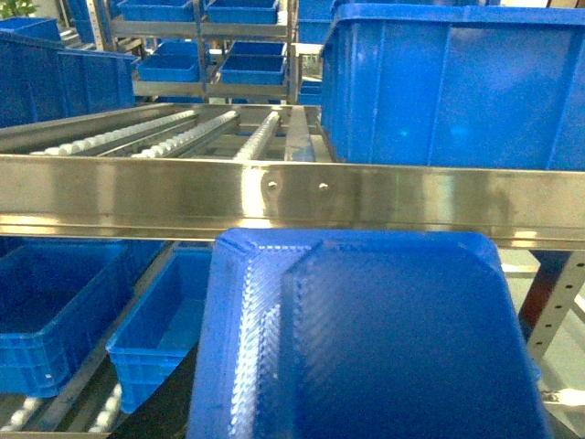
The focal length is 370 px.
Query: the camera and pixel 331,238 less than 2.1 inches apart? (Y/N)
Result: N
Query: Distance, pixel 529,38 to pixel 331,238? Roughly is fine. Tell me briefly.
Result: About 16 inches.
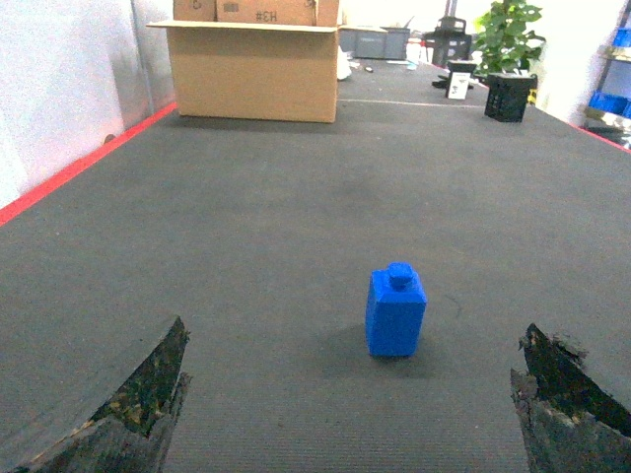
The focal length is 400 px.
Query: the camera and pixel 599,155 less than 21 inches apart? (Y/N)
Result: N
Query: Distance, pixel 501,131 to pixel 203,220? Roughly is fine. Tell me briefly.
Result: About 38 inches.
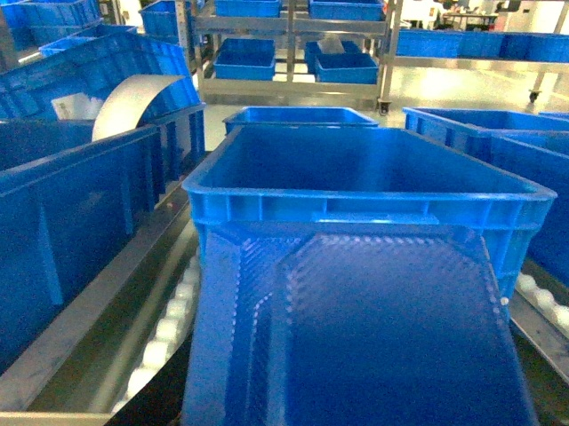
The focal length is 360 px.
Query: the camera and pixel 413,296 less than 7 inches apart? (Y/N)
Result: Y
Query: Distance, pixel 19,362 to pixel 23,88? Roughly is fine. Tell me briefly.
Result: About 23 inches.
